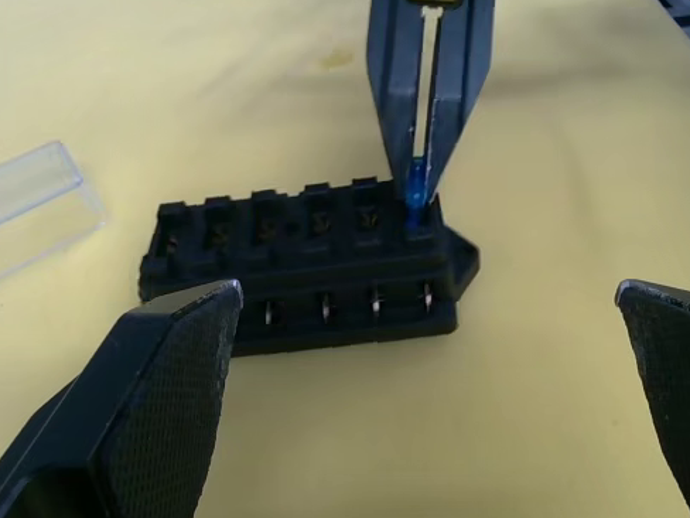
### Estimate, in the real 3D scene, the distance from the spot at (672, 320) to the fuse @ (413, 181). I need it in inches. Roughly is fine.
~3 inches

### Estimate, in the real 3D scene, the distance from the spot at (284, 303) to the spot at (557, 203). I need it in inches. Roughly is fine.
~4 inches

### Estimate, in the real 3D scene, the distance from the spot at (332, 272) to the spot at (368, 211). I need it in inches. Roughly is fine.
~1 inch

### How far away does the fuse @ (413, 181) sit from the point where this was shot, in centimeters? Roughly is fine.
~15 centimeters

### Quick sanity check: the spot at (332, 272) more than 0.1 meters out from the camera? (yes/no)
yes

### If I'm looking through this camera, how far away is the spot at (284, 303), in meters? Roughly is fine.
~0.16 meters

